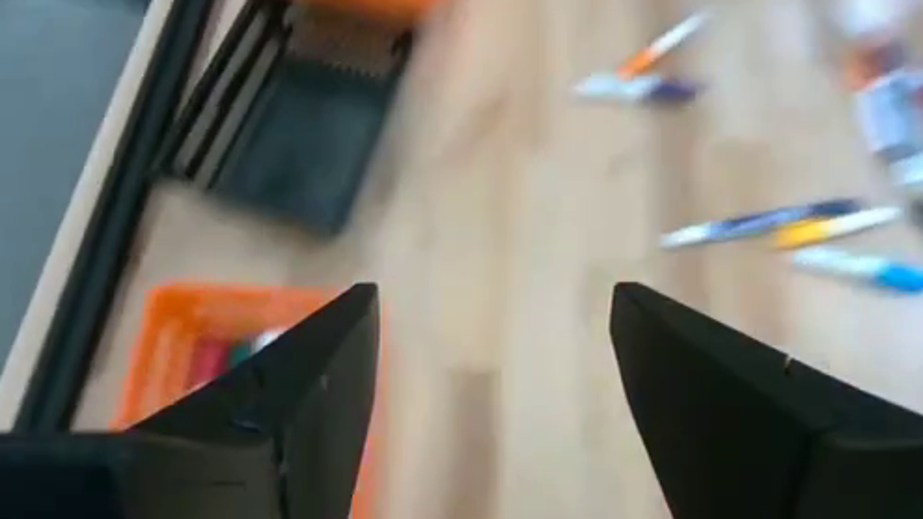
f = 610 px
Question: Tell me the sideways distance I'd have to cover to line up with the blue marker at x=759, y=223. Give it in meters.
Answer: right: 0.193 m

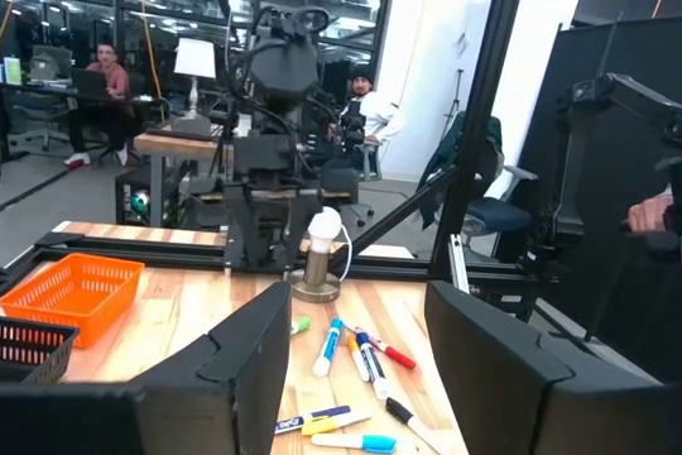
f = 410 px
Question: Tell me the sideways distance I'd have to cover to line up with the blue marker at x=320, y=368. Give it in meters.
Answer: left: 0.017 m

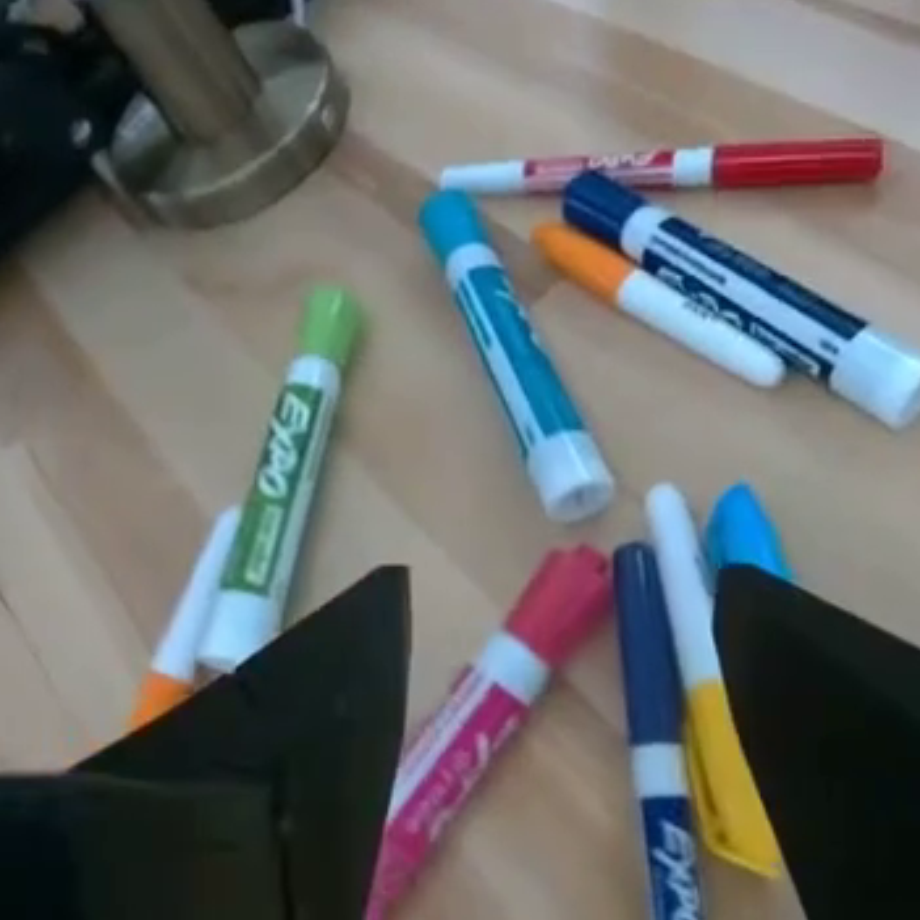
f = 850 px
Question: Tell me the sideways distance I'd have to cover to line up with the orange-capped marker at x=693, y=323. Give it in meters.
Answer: right: 0.042 m

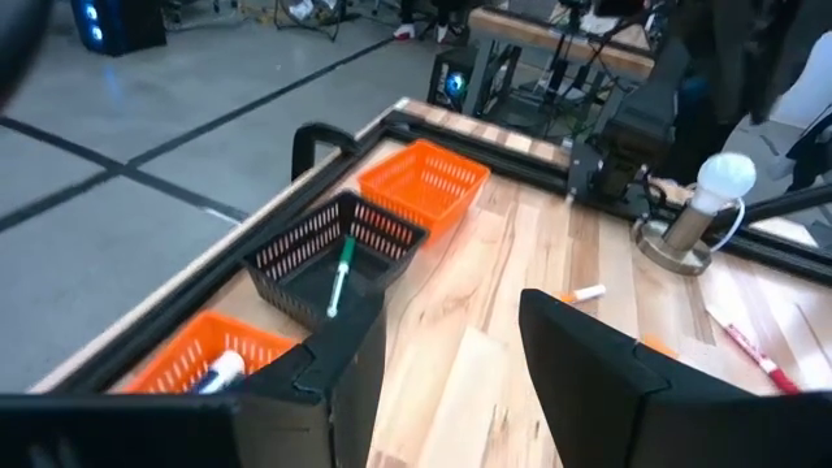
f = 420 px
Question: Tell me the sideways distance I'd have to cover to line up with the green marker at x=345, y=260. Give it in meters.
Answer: left: 0.089 m

